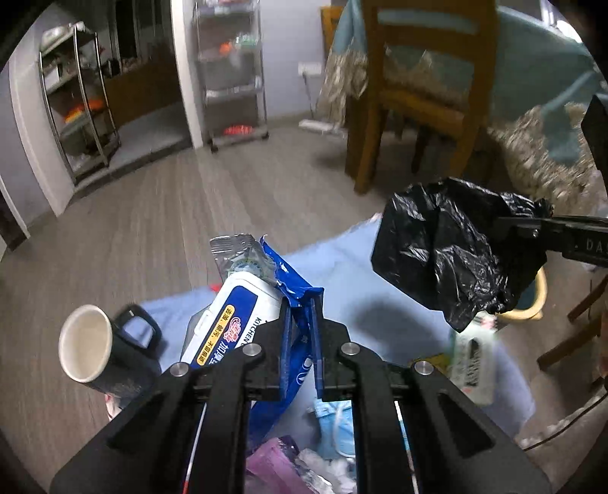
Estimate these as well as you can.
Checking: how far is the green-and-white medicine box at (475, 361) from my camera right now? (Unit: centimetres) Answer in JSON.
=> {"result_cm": 19.7}
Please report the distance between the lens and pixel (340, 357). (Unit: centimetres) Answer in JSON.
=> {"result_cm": 7.5}
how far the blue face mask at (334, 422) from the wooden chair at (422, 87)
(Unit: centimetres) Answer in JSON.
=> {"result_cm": 74.2}
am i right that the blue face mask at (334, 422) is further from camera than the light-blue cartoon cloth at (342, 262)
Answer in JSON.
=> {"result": false}
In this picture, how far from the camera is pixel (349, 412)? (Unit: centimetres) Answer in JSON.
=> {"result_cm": 16.3}
